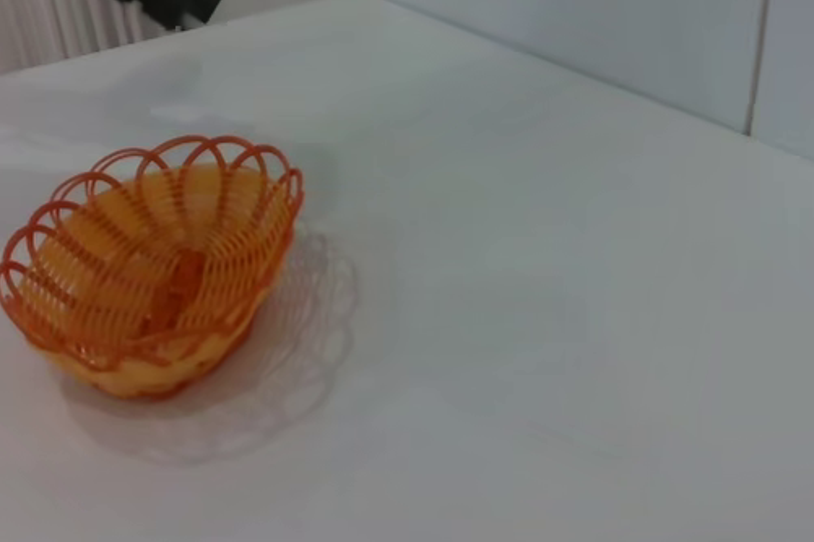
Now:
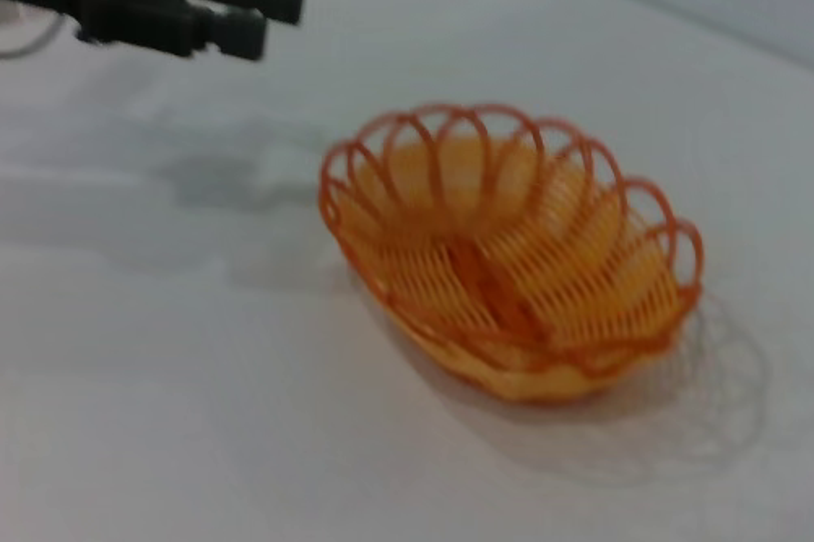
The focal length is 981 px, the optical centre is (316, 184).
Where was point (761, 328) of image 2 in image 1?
[665, 348]
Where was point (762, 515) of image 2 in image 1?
[664, 510]
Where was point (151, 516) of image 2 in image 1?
[77, 529]
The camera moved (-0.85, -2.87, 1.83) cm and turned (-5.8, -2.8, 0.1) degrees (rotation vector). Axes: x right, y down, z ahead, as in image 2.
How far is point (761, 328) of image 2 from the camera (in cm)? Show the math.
Match in image 1: (665, 348)
Lens distortion: small
With the camera's turn undone = (665, 348) rotated by (5.8, 2.8, -0.1) degrees = (716, 249)
Disparity in y = 249 − 328 = -79 px
Pixels from centre = 249 − 184 = 65 px
Depth = (focal length × move down − pixels from centre × move ahead) / disparity = (981 × (-2.87) − 65 × 1.83) / (-79) = (-2815.47 − 118.95) / (-79) = -2934.42 / (-79) = 37.1 cm
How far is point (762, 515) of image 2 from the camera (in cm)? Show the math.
Match in image 1: (664, 510)
Lens distortion: small
With the camera's turn undone = (664, 510) rotated by (5.8, 2.8, -0.1) degrees = (709, 407)
Disparity in y = 407 − 515 = -108 px
Pixels from centre = 407 − 184 = 223 px
Depth = (focal length × move down − pixels from centre × move ahead) / disparity = (981 × (-2.87) − 223 × 1.83) / (-108) = (-2815.47 − 408.09) / (-108) = -3223.56 / (-108) = 29.8 cm
